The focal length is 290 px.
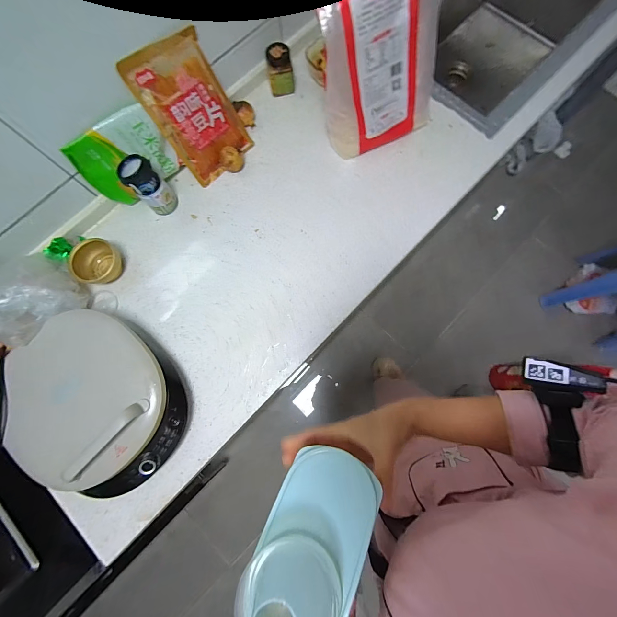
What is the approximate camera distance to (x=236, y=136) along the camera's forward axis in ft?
2.381

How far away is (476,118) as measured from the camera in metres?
0.749

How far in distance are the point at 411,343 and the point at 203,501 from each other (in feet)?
3.893

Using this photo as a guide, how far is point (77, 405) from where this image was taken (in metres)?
0.519

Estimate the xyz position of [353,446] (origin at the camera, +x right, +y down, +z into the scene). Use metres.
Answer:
(0.054, 0.163, 0.345)

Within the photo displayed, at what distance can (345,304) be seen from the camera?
2.126 feet

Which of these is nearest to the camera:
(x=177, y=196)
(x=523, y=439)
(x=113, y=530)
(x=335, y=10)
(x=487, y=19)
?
(x=523, y=439)

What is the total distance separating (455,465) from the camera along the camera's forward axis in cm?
43.4

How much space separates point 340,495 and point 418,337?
120.0cm

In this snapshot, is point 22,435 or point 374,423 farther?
point 22,435

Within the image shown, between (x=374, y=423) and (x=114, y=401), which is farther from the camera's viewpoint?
(x=114, y=401)

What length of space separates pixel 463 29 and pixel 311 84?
0.796 m

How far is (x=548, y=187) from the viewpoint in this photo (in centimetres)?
183.5

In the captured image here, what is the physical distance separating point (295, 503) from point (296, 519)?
13 mm

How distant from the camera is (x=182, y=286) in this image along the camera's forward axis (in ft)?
2.225

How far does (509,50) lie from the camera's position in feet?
3.433

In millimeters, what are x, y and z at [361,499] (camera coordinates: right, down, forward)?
(52, 187, 286)

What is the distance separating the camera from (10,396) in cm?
54.3

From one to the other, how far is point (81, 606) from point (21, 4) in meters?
1.625

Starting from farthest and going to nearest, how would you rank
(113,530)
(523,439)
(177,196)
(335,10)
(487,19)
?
(487,19), (177,196), (113,530), (335,10), (523,439)

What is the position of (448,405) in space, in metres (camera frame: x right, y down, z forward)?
(0.169, 0.116, 0.349)

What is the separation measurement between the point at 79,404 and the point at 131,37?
30.47 inches

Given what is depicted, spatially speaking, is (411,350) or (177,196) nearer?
(177,196)
